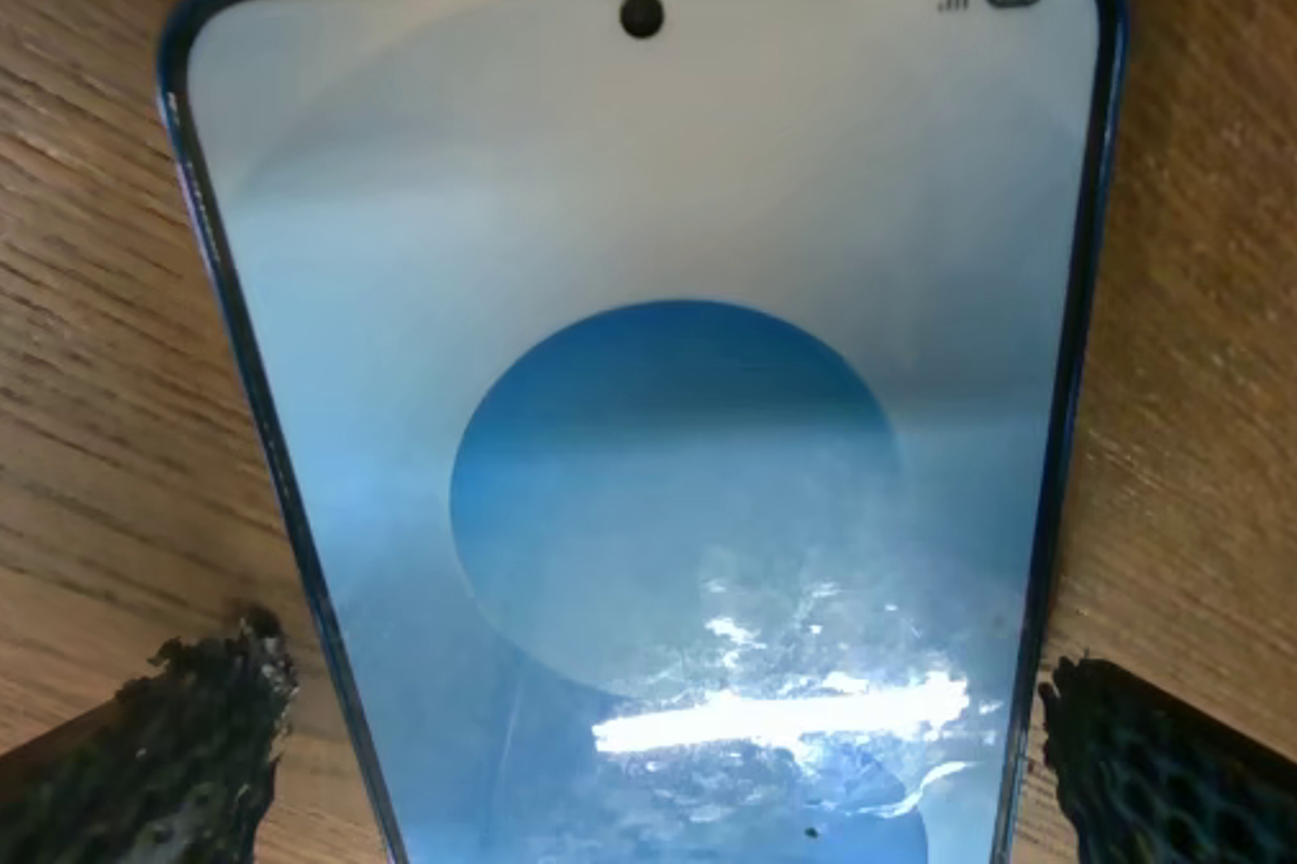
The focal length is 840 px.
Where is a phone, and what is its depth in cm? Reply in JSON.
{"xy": [647, 201], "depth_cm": 7.2}
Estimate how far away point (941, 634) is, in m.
0.09
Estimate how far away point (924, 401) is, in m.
0.08
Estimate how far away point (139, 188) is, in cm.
7.6
